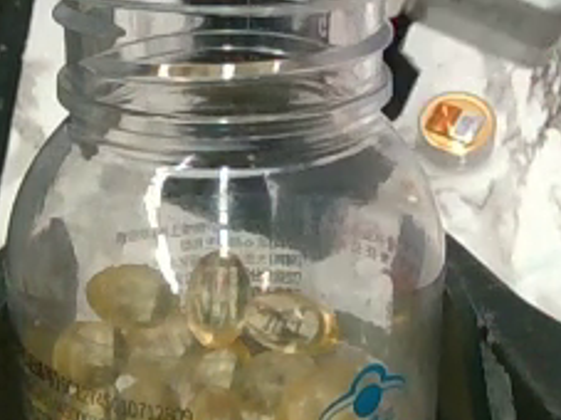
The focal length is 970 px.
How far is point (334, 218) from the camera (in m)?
0.099
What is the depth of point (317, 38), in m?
0.097
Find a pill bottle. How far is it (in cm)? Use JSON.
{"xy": [228, 240], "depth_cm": 9.4}
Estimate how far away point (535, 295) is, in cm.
44.4
